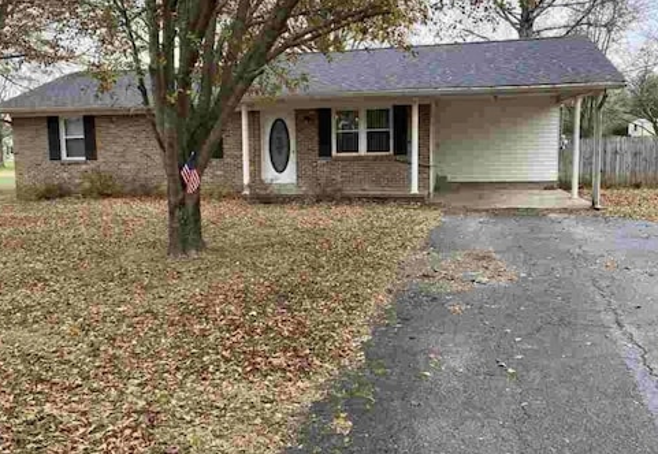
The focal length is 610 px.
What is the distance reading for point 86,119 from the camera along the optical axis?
16228mm

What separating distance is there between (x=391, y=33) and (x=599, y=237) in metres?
4.50

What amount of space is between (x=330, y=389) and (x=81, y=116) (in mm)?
14768

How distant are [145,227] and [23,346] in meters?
5.88

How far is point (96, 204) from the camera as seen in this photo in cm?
1431

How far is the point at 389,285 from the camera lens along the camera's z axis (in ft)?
22.0

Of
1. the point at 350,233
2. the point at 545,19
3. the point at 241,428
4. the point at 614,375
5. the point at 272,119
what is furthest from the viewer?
the point at 545,19

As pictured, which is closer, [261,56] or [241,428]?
[241,428]

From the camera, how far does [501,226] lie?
10941 millimetres

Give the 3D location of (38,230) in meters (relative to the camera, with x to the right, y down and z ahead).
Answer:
(-5.09, 0.06, 10.34)

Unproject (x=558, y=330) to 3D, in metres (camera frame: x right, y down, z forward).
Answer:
(1.88, 0.84, 5.18)

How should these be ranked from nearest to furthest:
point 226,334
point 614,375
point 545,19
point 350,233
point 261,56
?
point 614,375 → point 226,334 → point 261,56 → point 350,233 → point 545,19

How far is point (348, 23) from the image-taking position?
7.30m

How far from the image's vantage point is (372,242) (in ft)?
29.8

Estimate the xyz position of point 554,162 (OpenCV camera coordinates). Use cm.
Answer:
(604, -176, 1668)

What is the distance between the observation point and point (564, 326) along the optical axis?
5.29 m

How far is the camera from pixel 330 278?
687 cm

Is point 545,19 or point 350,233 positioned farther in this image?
point 545,19

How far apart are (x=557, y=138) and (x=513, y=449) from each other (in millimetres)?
14683

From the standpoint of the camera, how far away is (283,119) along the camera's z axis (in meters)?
14.9

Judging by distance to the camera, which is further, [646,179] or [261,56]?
[646,179]

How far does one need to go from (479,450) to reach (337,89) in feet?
37.2

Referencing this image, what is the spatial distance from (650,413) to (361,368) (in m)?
1.74
